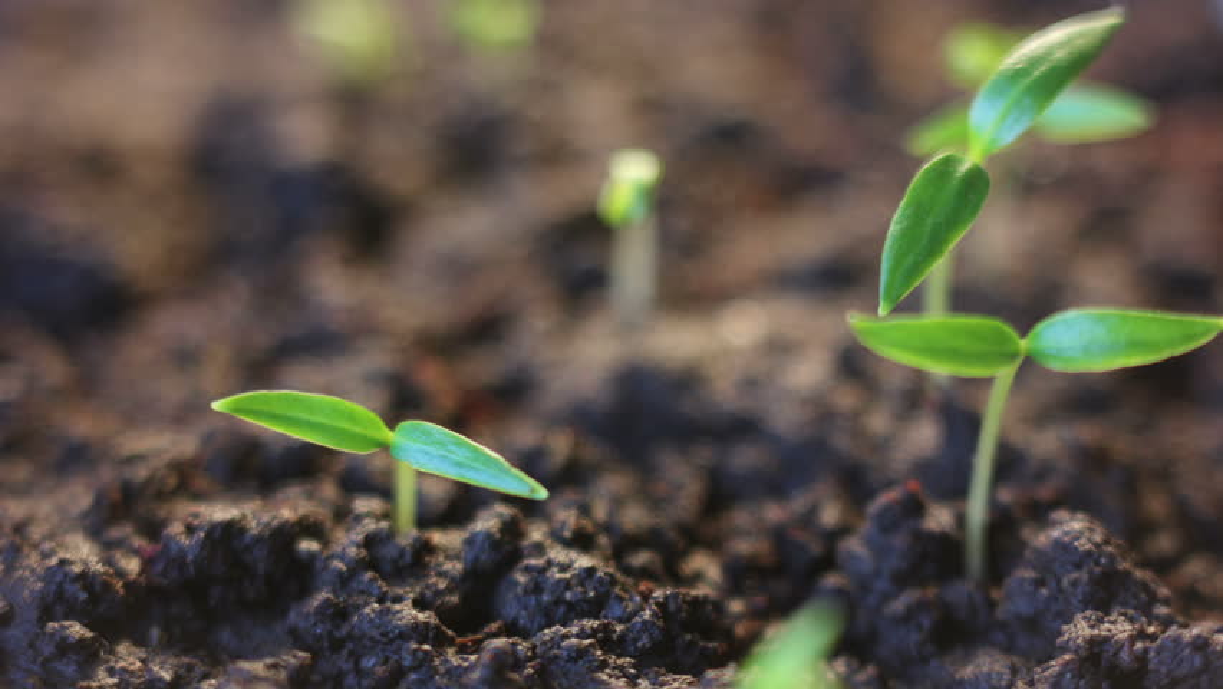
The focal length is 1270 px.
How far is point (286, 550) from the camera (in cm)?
12.0
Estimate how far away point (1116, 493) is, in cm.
13.5
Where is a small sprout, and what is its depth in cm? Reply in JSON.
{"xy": [379, 437], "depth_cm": 11.2}
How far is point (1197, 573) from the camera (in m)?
0.133
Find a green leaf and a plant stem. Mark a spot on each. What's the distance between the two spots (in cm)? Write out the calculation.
Green leaf: pixel (310, 418), depth ≈ 11.1 cm
Plant stem: pixel (985, 477), depth ≈ 12.2 cm
Difference in the image plane ≈ 6.2 cm
Depth difference = 12.2 − 11.1 = 1.1 cm
Straight-line distance = √(difference in the image plane² + depth difference²) = √(6.2² + 1.1²) = 6.3 cm
